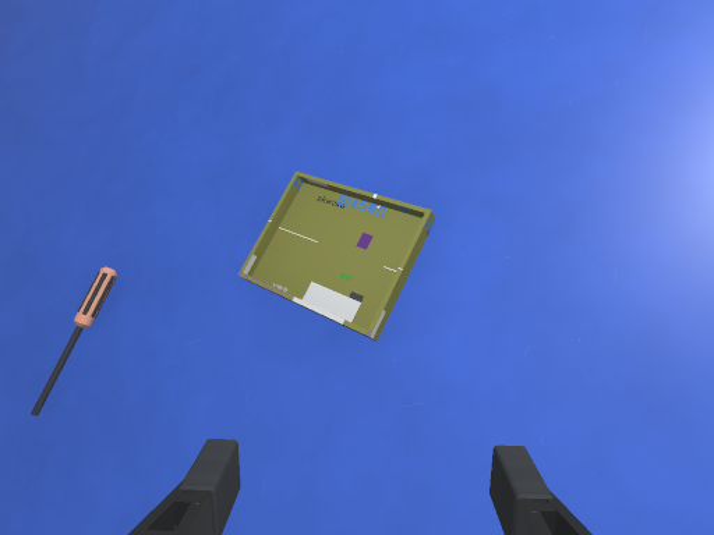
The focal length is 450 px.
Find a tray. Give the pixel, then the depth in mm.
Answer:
(339, 251), 302 mm

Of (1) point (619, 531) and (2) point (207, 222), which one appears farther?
(2) point (207, 222)

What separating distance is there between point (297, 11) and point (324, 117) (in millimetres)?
138

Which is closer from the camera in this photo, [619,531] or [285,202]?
[619,531]

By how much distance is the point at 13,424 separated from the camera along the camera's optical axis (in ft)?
1.17

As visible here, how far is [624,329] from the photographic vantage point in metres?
0.23

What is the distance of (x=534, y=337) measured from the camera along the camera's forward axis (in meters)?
0.24

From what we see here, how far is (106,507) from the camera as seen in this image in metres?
0.30

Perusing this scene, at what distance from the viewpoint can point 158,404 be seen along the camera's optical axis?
312mm

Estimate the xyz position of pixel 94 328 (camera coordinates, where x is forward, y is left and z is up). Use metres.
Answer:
(0.362, 0.214, -0.049)

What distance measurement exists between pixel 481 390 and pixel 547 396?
0.03 meters

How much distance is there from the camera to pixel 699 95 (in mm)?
257

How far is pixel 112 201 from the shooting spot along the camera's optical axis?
41.3 cm

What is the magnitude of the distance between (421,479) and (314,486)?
6.3cm

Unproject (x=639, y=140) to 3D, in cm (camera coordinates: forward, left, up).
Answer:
(26.0, -16.5, 7.5)

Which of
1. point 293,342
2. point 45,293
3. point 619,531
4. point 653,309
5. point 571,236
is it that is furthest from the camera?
point 45,293

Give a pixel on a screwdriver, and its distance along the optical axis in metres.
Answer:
(82, 322), 0.354 metres

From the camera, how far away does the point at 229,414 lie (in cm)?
29.0

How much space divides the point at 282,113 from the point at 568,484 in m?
0.33
